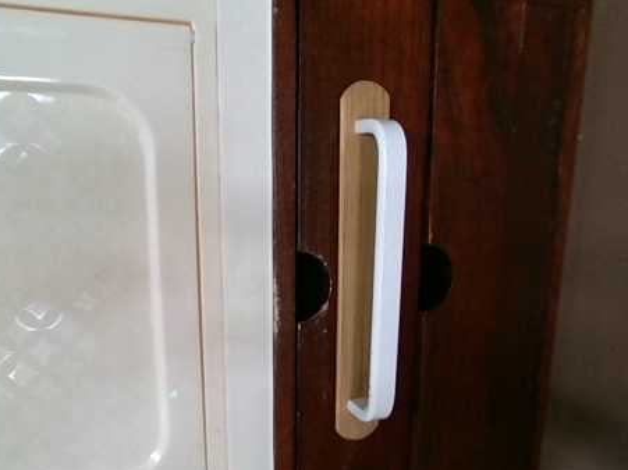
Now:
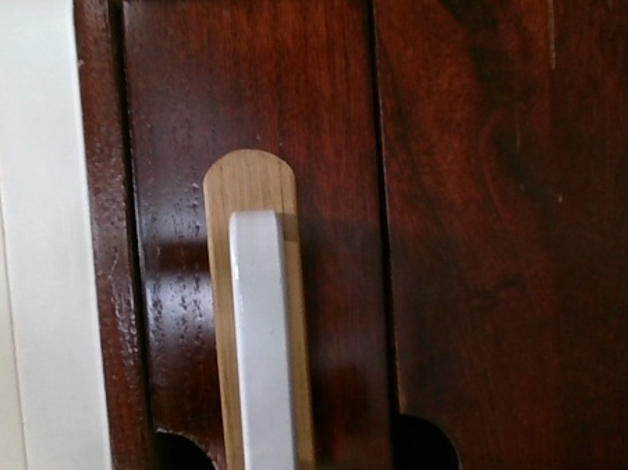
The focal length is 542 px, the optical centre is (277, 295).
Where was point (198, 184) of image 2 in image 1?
[336, 99]
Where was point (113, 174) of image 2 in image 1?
[289, 86]
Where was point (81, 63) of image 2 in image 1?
[275, 10]
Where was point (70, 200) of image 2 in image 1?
[260, 100]
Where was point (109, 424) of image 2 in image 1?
[273, 245]
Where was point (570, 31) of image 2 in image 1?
[529, 34]
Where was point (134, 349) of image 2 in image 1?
[292, 199]
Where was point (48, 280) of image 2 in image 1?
[243, 151]
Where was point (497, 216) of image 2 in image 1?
[485, 135]
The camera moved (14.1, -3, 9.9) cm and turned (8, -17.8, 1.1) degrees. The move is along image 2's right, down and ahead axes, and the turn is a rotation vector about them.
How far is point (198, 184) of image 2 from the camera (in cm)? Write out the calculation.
Same point in image 1: (336, 99)
Lens distortion: small
With the camera's turn undone = (336, 99) rotated by (-8, 17.8, -1.1) degrees = (509, 166)
Parallax in x = 509 - 198 = 311 px
Pixels from centre = 509 - 277 = 232 px
Depth = (focal length · move right - pixels from centre · move ahead) / parallax = (542 · 14.1 - 232 · 9.9) / 311 = (7642.2 - 2296.8) / 311 = 5345.4 / 311 = 17.2 cm
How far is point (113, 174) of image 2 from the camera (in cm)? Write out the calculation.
Same point in image 1: (289, 86)
Lens distortion: small
With the camera's turn undone = (289, 86) rotated by (-8, 17.8, -1.1) degrees = (457, 159)
Parallax in x = 457 - 113 = 344 px
Pixels from centre = 457 - 277 = 180 px
Depth = (focal length · move right - pixels from centre · move ahead) / parallax = (542 · 14.1 - 180 · 9.9) / 344 = (7642.2 - 1782) / 344 = 5860.2 / 344 = 17.0 cm
